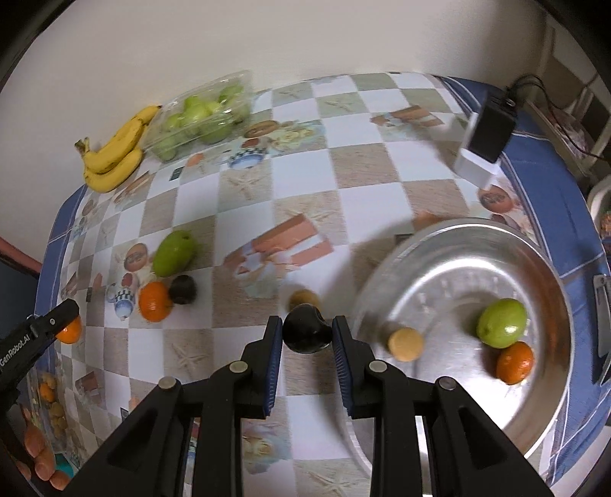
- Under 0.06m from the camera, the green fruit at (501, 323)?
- No
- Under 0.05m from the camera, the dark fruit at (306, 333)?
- No
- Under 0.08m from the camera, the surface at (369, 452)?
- No
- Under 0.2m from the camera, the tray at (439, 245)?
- Yes
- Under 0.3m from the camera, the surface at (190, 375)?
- Yes
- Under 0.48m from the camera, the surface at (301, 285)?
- Yes
